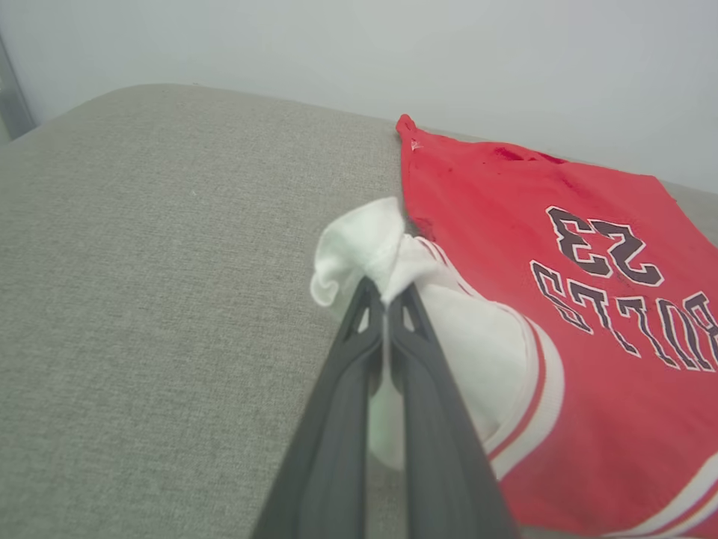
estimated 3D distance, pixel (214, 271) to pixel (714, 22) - 76.0 centimeters.
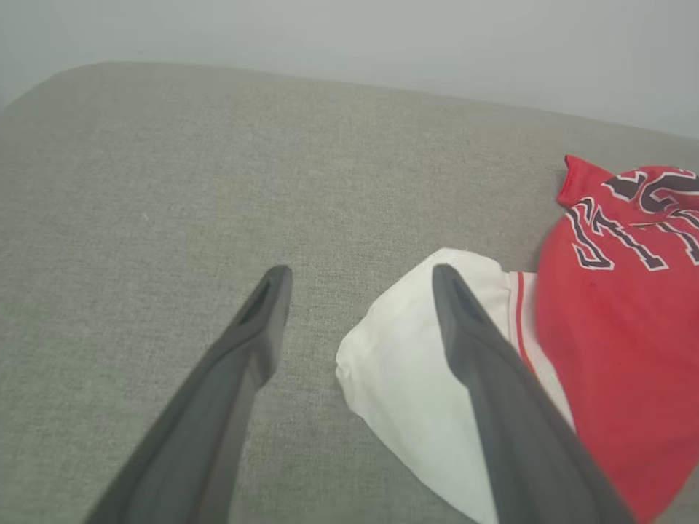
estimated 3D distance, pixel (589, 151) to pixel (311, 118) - 29.6 centimeters.
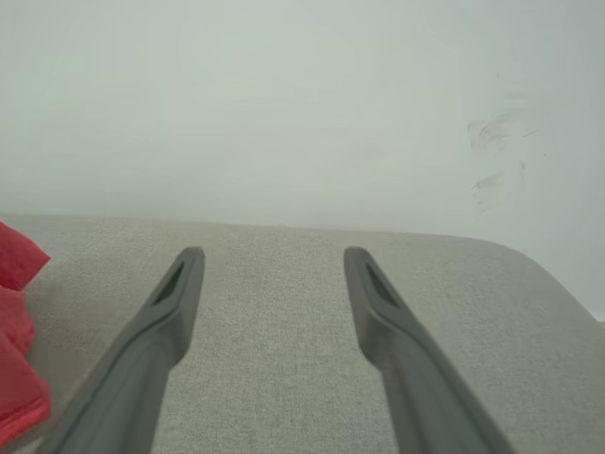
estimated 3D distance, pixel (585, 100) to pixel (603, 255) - 31.5 centimeters.
